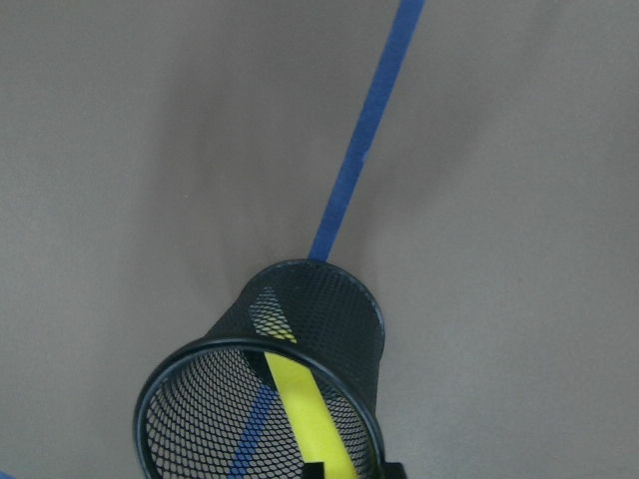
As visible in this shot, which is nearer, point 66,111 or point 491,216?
point 491,216

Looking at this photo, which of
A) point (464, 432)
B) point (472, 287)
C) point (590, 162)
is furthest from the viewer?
point (464, 432)

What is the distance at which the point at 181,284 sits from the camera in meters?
0.26

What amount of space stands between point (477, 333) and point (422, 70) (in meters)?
0.13

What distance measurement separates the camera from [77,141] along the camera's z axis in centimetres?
24.5

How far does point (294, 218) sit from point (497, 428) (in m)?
0.15

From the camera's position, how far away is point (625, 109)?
7.70 inches

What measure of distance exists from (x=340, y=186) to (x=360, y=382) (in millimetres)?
99

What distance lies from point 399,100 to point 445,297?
0.10m

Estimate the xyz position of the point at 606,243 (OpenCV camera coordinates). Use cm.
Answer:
(13.1, 0.1, 21.1)

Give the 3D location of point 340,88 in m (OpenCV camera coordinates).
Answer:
(0.010, -0.071, 0.214)

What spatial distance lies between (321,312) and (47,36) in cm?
19.7

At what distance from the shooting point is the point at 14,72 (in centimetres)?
24.2

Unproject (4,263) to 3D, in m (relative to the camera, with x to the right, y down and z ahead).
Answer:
(-0.187, 0.013, 0.274)

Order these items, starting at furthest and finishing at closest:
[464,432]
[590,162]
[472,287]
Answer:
[464,432] > [472,287] > [590,162]

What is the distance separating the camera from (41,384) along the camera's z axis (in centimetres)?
29.3

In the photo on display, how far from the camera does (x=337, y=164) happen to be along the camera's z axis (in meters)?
0.22

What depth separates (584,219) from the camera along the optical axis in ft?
0.69

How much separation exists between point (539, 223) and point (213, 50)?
173mm

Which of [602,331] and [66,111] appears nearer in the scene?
[602,331]

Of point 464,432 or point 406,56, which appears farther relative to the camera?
point 464,432

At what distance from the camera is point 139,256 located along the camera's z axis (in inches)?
10.10

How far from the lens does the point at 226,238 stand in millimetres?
244
